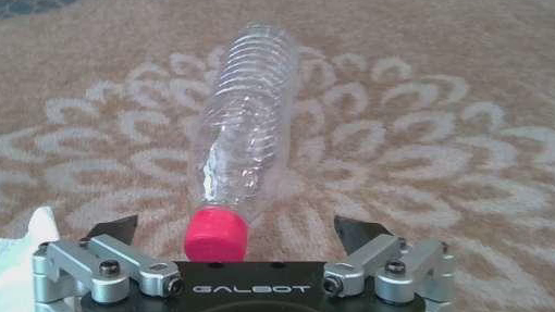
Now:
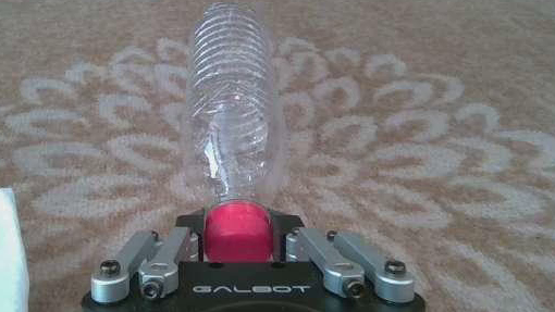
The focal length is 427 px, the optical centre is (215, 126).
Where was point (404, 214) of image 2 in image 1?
[414, 214]
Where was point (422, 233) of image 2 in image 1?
[433, 231]
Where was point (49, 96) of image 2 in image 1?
[73, 115]
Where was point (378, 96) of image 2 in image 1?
[385, 99]
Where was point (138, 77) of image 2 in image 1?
[155, 93]
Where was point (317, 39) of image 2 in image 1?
[323, 46]
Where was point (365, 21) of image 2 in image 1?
[369, 25]
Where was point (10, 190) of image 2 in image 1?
[48, 208]
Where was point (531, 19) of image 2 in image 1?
[533, 14]
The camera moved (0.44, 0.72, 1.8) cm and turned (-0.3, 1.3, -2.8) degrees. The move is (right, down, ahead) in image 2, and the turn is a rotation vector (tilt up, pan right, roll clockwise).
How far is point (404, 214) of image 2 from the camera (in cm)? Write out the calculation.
In image 1: (414, 214)
Lens distortion: small
Corrected for the turn = (414, 214) rotated by (0.3, -1.3, 2.8) degrees = (398, 220)
Disparity in x = 398 - 404 = -6 px, too small to triangulate
Depth by eye: about 25.0 cm
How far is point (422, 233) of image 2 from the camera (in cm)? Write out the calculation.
In image 1: (433, 231)
Lens distortion: small
Corrected for the turn = (433, 231) rotated by (0.3, -1.3, 2.8) degrees = (415, 238)
Disparity in x = 415 - 422 = -7 px, too small to triangulate
Depth by eye: about 24.0 cm
